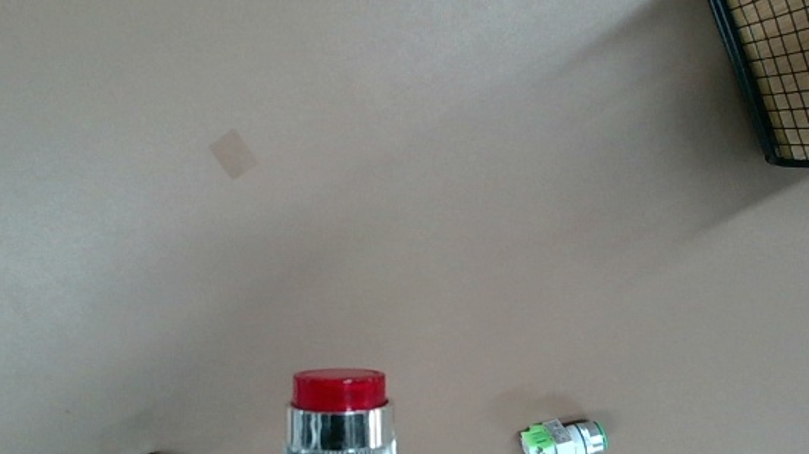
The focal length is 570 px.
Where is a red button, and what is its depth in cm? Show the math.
Location: (324, 388)
Edges: (293, 390), (384, 390)
Apparent size = 384 − 293 = 91 px
Physical size ≈ 2.3 cm
Distance = focal length × physical size / apparent size = 570 × 2.3 / 91 = 14.4 cm
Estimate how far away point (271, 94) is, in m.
0.397
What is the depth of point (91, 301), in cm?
43.3
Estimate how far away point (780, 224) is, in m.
0.438
